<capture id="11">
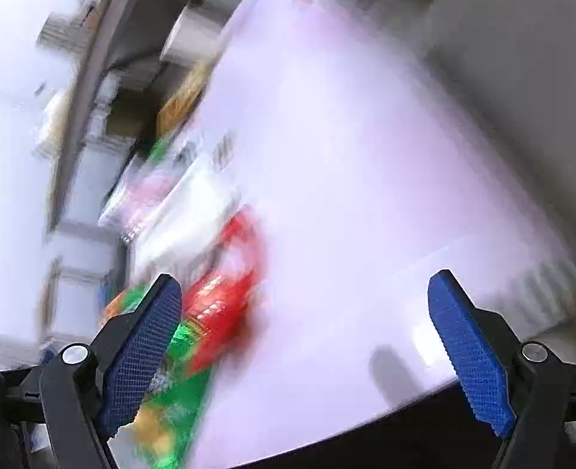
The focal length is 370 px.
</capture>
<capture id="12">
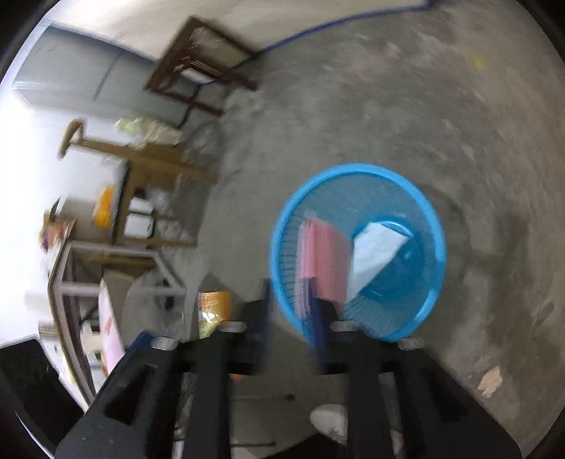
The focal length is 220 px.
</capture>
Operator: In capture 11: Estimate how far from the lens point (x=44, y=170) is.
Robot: The camera is 190 cm from point (x=44, y=170).
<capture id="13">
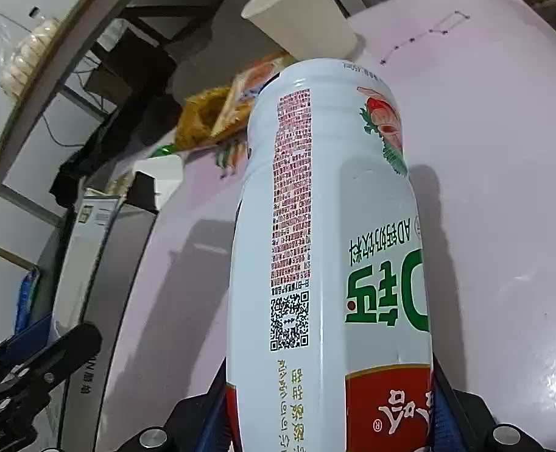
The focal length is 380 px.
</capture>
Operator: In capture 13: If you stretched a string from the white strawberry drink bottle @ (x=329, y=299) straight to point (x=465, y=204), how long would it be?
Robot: roughly 10 cm
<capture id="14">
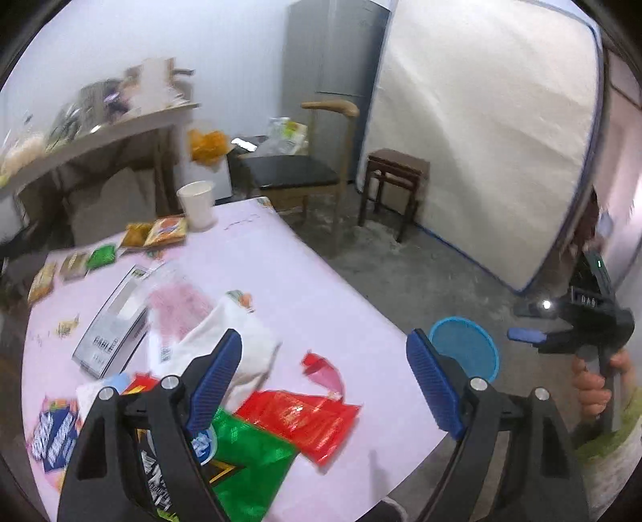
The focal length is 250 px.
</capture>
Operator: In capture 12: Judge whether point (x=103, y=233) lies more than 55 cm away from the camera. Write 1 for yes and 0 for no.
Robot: 1
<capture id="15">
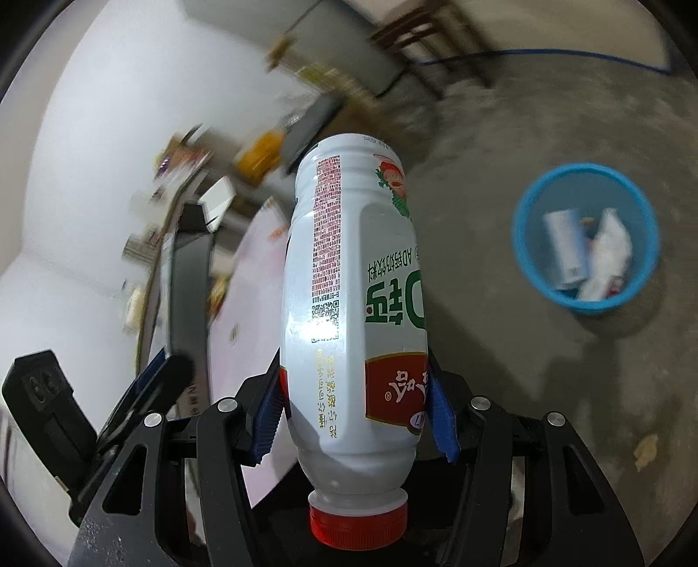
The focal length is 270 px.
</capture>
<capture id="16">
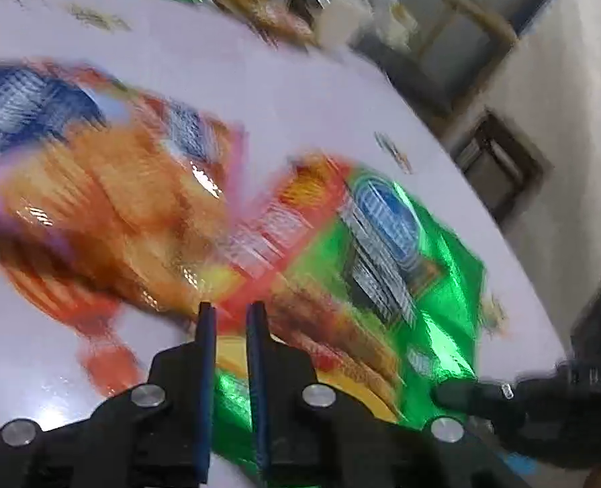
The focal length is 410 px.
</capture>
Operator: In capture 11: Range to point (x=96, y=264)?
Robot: Approximately 176 cm.
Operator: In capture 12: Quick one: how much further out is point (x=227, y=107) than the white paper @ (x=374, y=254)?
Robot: Point (x=227, y=107) is 55 cm farther back.
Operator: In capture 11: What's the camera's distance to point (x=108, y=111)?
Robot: I'd say 161 cm.
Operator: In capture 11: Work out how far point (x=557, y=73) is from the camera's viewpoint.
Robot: About 44 cm.
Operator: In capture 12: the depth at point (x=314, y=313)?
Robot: The depth is 9 cm.
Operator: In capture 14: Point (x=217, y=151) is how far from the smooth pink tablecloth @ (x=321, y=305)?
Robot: Looks like 142 cm.
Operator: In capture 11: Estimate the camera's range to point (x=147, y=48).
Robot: I'd say 160 cm.
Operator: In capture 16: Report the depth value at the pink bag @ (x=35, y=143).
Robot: The camera is 14 cm from the pink bag @ (x=35, y=143).
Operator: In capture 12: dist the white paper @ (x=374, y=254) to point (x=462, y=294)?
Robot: Best guess: 22 cm.
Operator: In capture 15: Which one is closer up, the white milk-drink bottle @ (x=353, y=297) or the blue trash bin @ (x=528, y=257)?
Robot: The white milk-drink bottle.
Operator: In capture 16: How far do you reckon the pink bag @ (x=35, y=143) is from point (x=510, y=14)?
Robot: 208 cm
